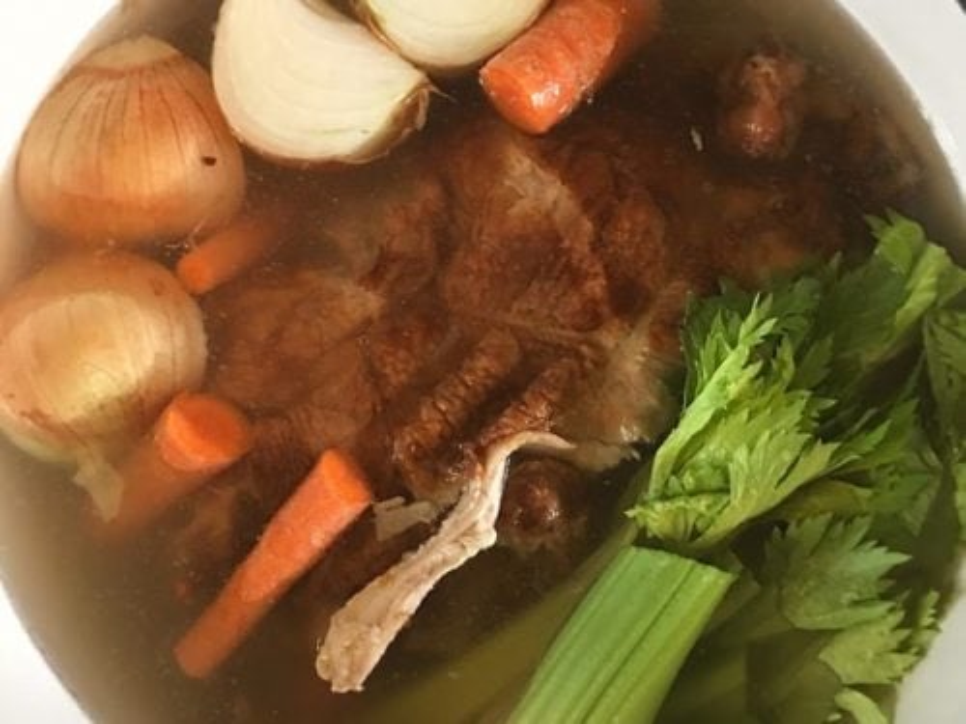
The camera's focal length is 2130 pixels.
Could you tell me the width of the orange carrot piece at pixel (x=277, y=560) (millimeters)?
17 mm
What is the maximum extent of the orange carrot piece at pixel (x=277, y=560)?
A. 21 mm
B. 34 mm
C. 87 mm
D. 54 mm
C. 87 mm
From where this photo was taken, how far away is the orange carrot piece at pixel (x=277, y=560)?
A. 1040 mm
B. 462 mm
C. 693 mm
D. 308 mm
C. 693 mm
